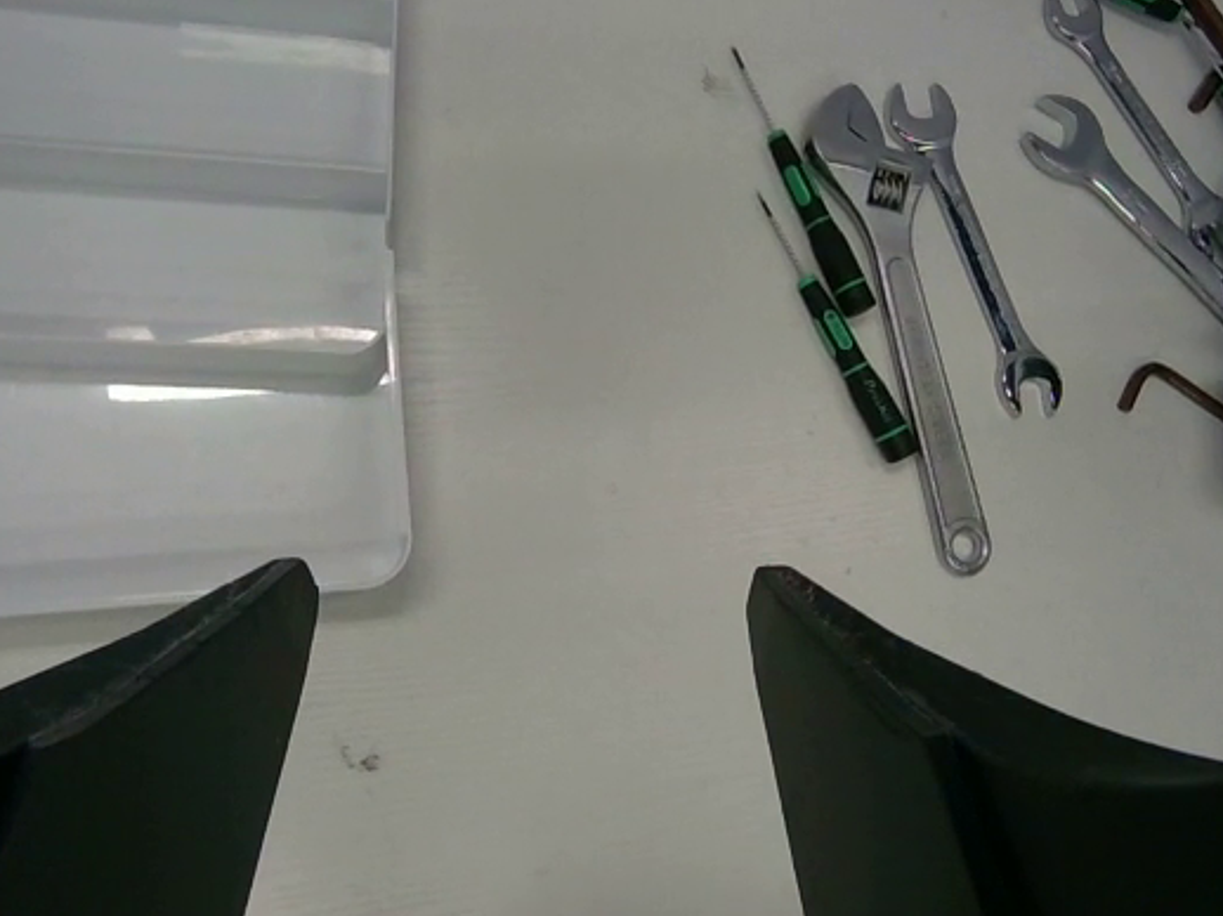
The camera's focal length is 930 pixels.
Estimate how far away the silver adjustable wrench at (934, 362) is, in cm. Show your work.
Physical size ≈ 22.9 cm
Opposite edges: (846, 86), (988, 531)
Size in pixels = √((988 − 846)² + (531 − 86)²) = 467 px
Depth = focal length × physical size / size in pixels = 930 × 22.9 / 467 = 45.6 cm
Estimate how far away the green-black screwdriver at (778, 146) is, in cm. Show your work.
Physical size ≈ 14.5 cm
Opposite edges: (732, 54), (862, 313)
Size in pixels = √((862 − 732)² + (313 − 54)²) = 290 px
Depth = focal length × physical size / size in pixels = 930 × 14.5 / 290 = 46.5 cm
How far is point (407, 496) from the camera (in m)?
0.395
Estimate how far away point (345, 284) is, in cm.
40.1
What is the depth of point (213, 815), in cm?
10.9
